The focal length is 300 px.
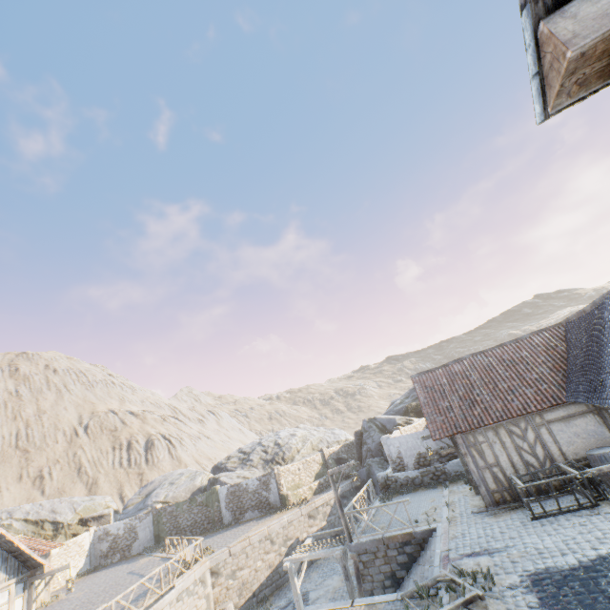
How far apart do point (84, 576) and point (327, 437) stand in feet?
86.3

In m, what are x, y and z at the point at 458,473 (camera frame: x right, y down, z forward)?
(8.93, 9.76, 17.69)

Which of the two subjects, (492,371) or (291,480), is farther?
(291,480)

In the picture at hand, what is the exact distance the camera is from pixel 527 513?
11.0 meters

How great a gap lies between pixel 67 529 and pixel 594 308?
4240cm

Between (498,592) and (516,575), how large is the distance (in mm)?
821

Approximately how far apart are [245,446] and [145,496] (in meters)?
12.2

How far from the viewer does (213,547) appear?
20.7 m

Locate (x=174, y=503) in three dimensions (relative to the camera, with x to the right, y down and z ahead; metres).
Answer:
(-12.02, 18.37, 28.19)

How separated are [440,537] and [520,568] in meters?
3.55

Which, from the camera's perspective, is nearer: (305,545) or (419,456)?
(305,545)

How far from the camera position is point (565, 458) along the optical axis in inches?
460

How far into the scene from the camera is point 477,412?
1357cm

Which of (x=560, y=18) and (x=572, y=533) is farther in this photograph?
(x=572, y=533)

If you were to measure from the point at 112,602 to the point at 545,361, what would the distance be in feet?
69.6

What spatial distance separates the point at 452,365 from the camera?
16.5m

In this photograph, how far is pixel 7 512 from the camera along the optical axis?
2883cm

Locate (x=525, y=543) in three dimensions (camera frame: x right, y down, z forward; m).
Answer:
(6.61, 7.16, 9.14)

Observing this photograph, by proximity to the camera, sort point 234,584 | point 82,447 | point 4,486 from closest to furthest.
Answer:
point 234,584
point 4,486
point 82,447

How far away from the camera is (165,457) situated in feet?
183

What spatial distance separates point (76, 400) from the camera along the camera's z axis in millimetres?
71562

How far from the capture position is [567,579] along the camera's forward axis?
23.4 ft

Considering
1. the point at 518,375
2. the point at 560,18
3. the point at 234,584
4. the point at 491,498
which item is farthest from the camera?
the point at 234,584
